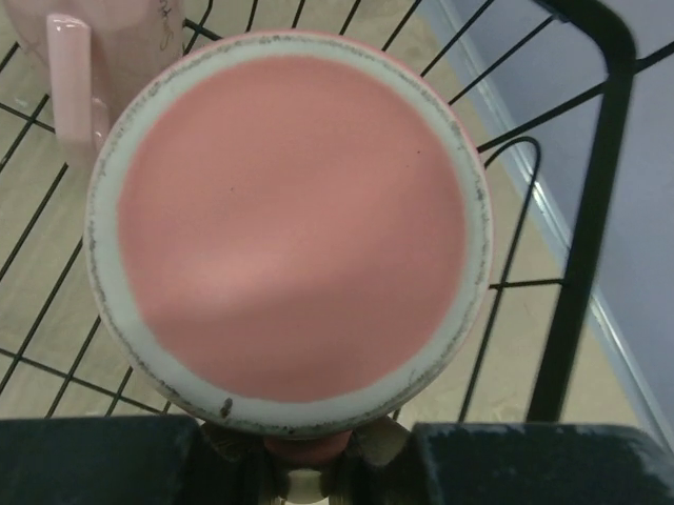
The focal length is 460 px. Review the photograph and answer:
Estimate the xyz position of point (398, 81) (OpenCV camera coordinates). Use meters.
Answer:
(0.011, -0.032, 0.085)

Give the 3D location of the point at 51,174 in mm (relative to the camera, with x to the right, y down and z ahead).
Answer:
(-161, -44, 248)

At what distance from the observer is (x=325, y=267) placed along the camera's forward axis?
7.7 centimetres

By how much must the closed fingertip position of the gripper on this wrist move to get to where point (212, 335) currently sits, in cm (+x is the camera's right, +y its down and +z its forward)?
(-1.0, -2.4, -7.2)

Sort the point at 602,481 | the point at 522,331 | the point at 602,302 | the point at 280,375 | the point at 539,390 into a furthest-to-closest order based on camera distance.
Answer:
1. the point at 602,302
2. the point at 522,331
3. the point at 539,390
4. the point at 280,375
5. the point at 602,481

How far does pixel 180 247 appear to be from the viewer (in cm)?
7.6

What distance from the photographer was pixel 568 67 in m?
0.355

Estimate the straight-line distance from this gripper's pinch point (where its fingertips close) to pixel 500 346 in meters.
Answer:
0.234

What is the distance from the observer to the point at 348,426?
0.243 feet

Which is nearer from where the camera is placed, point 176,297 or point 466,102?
point 176,297

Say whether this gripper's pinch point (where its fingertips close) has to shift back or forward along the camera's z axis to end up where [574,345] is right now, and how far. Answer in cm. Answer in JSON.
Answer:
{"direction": "forward", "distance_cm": 2.5}

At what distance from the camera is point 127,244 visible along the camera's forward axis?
7.5 cm

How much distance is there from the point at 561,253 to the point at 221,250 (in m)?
0.360

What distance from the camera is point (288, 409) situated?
0.237ft

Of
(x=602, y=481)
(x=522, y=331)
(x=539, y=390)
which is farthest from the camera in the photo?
(x=522, y=331)

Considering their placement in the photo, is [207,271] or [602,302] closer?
[207,271]

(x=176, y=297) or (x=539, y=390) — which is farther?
(x=539, y=390)

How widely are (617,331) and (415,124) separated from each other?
387 mm

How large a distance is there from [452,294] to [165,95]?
62 millimetres

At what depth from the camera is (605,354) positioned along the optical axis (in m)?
0.377

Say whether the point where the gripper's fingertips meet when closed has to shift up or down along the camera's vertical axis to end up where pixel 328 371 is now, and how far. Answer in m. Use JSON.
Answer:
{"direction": "up", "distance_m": 0.018}

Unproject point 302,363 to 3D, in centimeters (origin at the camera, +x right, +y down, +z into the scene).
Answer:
(-0.6, 1.8, 7.4)

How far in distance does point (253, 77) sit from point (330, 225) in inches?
1.22

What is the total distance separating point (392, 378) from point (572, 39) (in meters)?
0.360

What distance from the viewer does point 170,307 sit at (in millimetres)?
74

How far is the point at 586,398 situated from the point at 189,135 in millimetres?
376

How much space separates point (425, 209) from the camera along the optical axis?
8.1 centimetres
